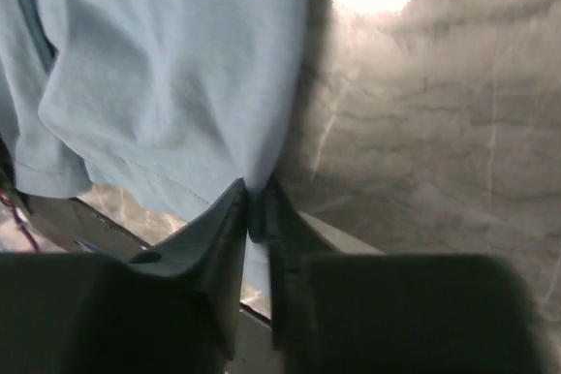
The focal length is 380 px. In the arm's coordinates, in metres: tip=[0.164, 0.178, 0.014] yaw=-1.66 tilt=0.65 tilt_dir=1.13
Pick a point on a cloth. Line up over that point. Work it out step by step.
Cloth: pixel (130, 40)
Going straight down, the gripper lands at: (261, 181)
Error right in the image ~ -0.067 m
Error up in the image ~ 0.043 m
Image right, in the arm's axes = (cos(yaw), sin(yaw)) = (cos(-1.66), sin(-1.66)) = (-0.089, -0.996)
Image up, in the arm's axes = (-sin(yaw), cos(yaw)) = (0.996, -0.089)
Move = error right * image right + error up * image up = -0.067 * (-0.089, -0.996) + 0.043 * (0.996, -0.089) = (0.049, 0.063) m
Target = tip + move = (0.164, 0.178) + (0.049, 0.063) = (0.213, 0.241) m
Length of the move = sqrt(0.049**2 + 0.063**2) = 0.080 m
Lined up to begin with (within 0.02 m)? 0.080 >= 0.02, so no
